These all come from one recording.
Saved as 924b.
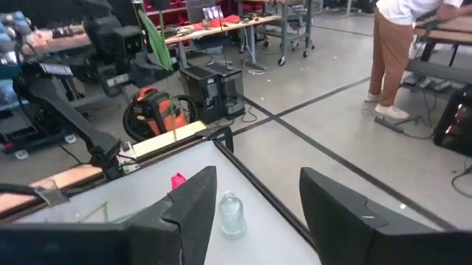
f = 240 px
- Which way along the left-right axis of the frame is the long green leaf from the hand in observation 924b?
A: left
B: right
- A
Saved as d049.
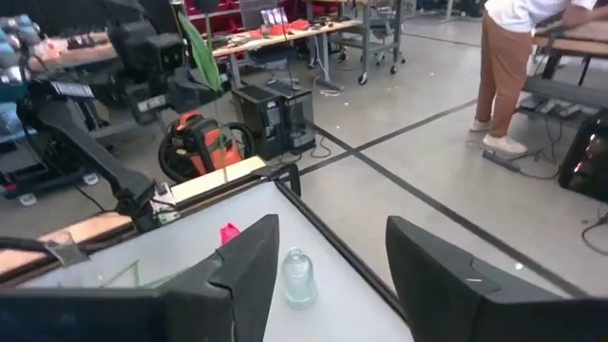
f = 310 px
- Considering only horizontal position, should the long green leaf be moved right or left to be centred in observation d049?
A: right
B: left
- A
